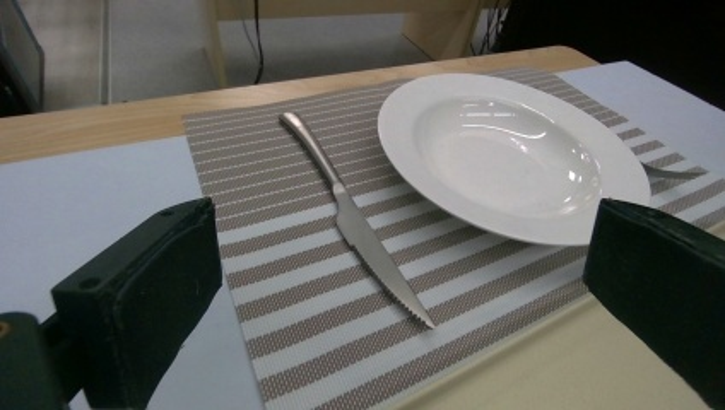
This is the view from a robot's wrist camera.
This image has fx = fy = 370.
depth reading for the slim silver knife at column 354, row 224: 26 centimetres
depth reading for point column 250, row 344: 20 centimetres
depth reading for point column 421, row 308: 22 centimetres
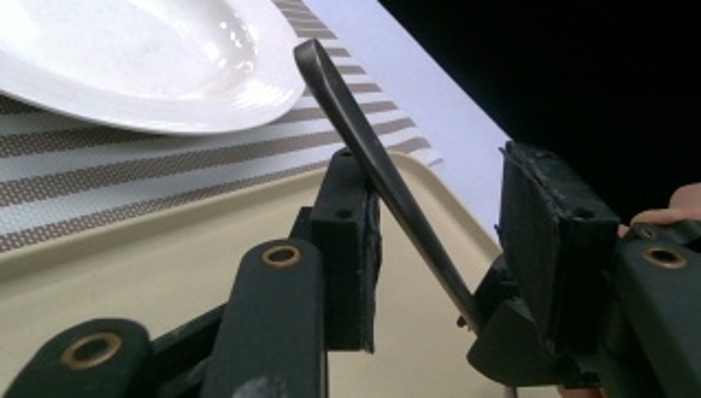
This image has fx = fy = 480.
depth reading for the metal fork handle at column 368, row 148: 9 centimetres
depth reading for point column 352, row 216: 8 centimetres
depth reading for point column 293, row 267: 7 centimetres
